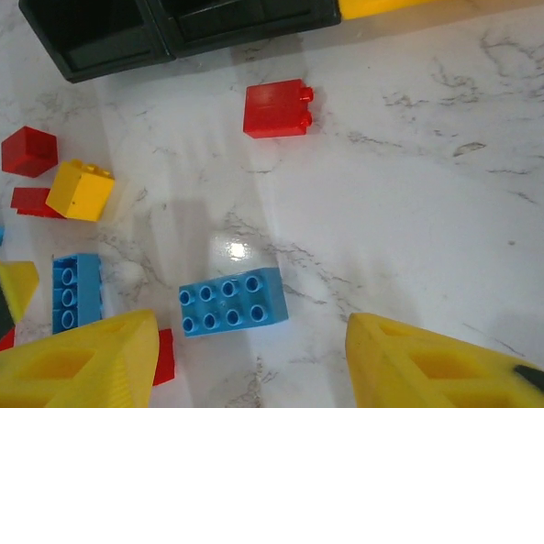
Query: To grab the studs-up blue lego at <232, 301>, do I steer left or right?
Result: Left.
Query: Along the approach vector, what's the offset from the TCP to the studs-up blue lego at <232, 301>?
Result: About 9.6 cm.
